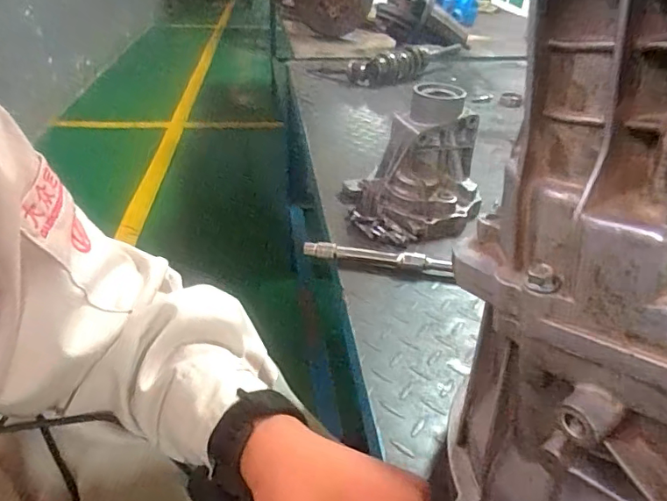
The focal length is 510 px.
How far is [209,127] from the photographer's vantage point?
2.448 metres

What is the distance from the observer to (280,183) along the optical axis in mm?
2323

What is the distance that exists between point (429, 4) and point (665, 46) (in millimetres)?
1301

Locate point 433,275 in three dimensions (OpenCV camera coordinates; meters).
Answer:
(0.120, 0.030, 0.608)

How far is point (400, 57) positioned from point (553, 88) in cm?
105.9

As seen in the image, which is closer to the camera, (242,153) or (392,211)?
(392,211)

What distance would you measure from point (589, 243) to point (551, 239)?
3.2cm

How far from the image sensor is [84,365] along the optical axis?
1.106 ft

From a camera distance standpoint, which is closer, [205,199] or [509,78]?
[509,78]

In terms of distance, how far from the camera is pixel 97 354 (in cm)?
33.9

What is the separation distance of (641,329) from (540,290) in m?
0.043

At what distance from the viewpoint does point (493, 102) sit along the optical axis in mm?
1110

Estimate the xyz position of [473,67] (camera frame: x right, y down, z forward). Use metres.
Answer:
(0.368, -0.481, 1.330)

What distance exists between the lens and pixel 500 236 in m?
0.295

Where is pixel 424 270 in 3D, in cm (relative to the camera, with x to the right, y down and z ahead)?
(11.0, 2.4, 60.9)

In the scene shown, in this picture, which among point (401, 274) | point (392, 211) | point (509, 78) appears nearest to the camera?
point (401, 274)

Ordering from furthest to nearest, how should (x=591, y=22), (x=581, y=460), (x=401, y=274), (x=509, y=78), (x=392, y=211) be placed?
(x=509, y=78)
(x=392, y=211)
(x=401, y=274)
(x=581, y=460)
(x=591, y=22)

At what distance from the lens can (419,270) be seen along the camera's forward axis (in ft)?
1.999

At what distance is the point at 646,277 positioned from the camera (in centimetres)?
19.8

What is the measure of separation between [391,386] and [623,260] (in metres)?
0.298

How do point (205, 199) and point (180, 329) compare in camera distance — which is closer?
point (180, 329)

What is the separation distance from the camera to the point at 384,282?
23.70 inches

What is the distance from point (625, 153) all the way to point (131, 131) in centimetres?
264.4
